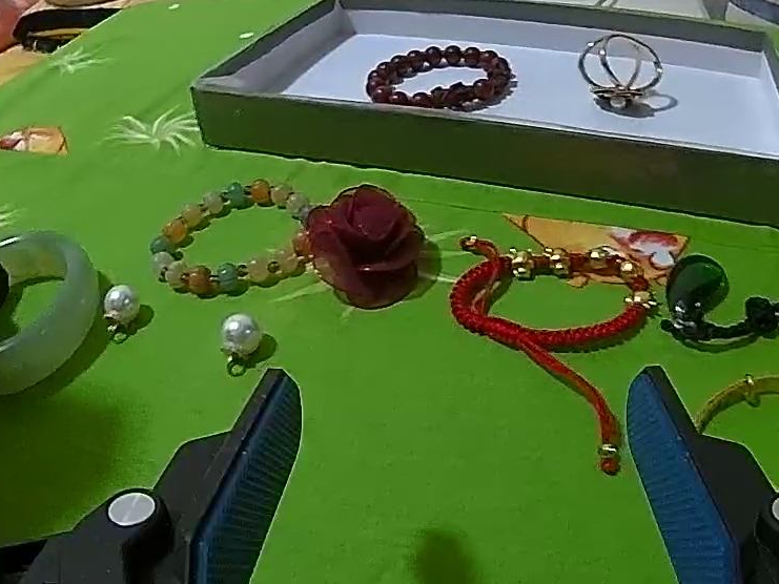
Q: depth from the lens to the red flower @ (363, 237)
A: In this image, the depth of the red flower @ (363, 237) is roughly 21.7 centimeters.
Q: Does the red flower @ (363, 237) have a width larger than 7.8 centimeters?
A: nope
